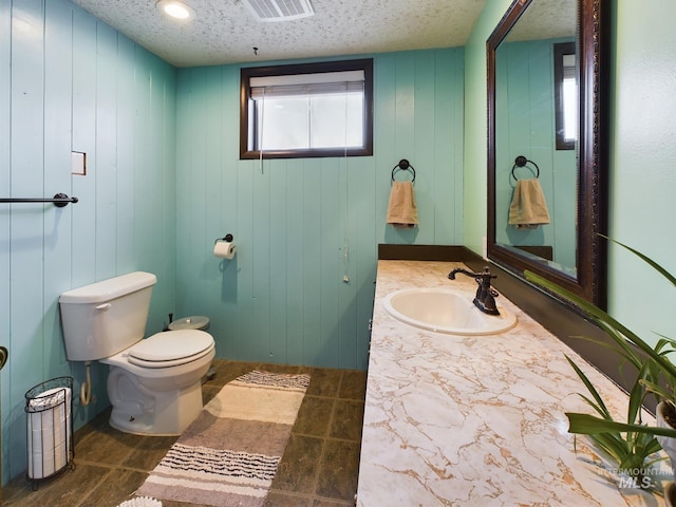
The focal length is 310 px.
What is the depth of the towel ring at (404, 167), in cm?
209.0
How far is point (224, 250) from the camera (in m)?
2.195
